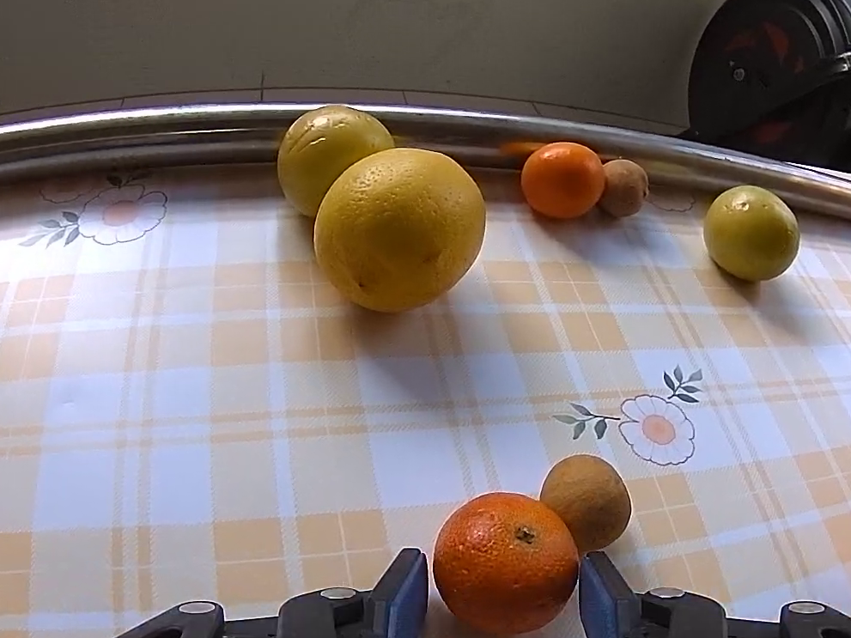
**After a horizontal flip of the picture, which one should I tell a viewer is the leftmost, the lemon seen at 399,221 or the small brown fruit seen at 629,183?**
the small brown fruit

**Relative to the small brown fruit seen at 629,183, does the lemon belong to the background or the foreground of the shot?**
the foreground

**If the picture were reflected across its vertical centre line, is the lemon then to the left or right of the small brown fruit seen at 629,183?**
right

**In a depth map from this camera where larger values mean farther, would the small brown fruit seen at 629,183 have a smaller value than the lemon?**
no

